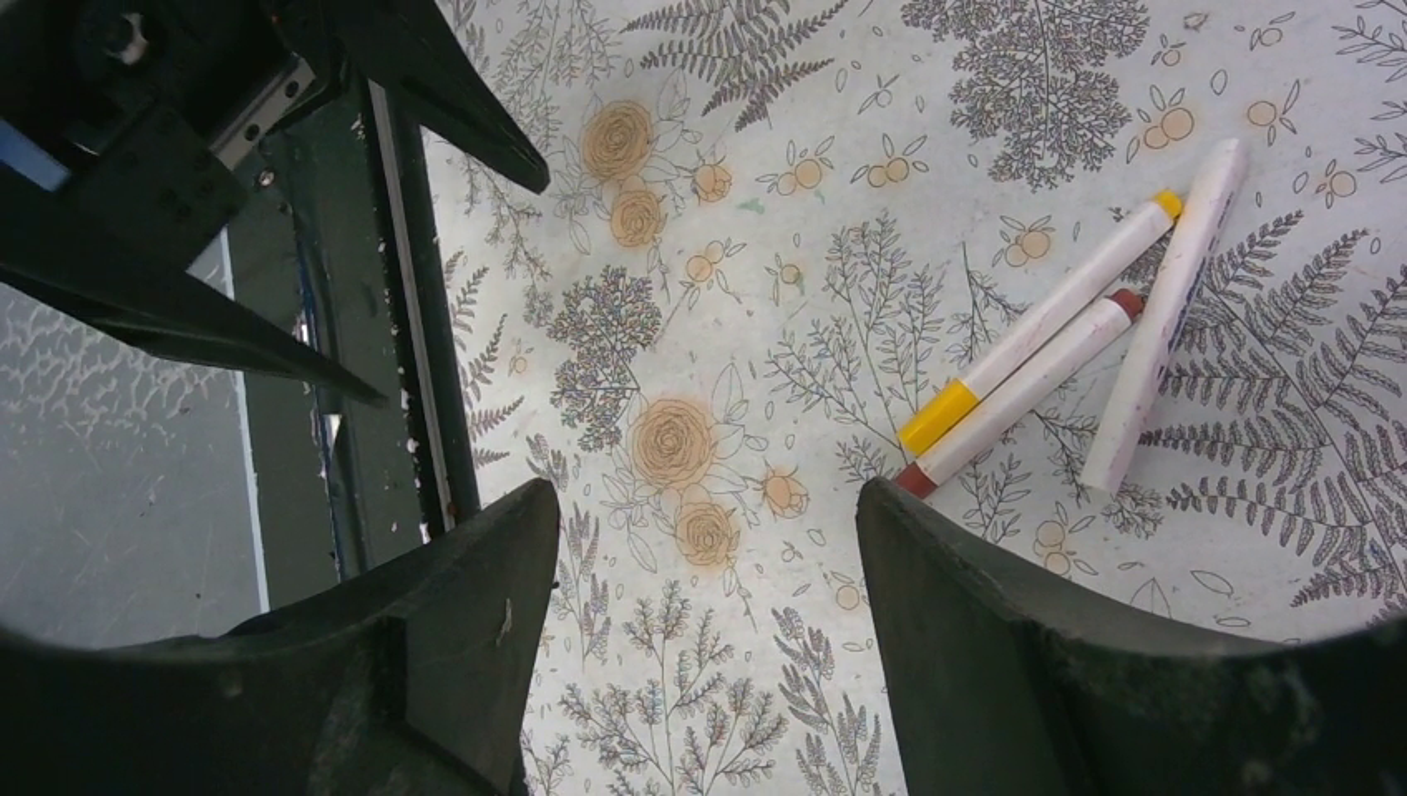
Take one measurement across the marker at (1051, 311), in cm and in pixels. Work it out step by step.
True span ≈ 12.3 cm
Edges: (906, 448), (1176, 196)
Span in pixels = √((1176 - 906)² + (448 - 196)²) = 369 px
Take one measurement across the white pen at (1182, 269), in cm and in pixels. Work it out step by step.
True span ≈ 12.3 cm
Edges: (1095, 489), (1235, 139)
Span in pixels = √((1235 - 1095)² + (489 - 139)²) = 377 px
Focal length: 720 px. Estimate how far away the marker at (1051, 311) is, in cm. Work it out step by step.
Distance = focal length · true span / span in pixels = 720 · 12.3 / 369 = 24.0 cm
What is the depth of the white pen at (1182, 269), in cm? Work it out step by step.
Distance = focal length · true span / span in pixels = 720 · 12.3 / 377 = 23.5 cm
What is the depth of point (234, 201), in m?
0.229
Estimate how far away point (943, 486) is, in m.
0.268
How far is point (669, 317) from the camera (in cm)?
32.0
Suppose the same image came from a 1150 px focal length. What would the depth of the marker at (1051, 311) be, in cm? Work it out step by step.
Distance = focal length · true span / span in pixels = 1150 · 12.3 / 369 = 38.3 cm
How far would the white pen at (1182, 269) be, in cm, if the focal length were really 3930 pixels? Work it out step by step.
Distance = focal length · true span / span in pixels = 3930 · 12.3 / 377 = 128.2 cm
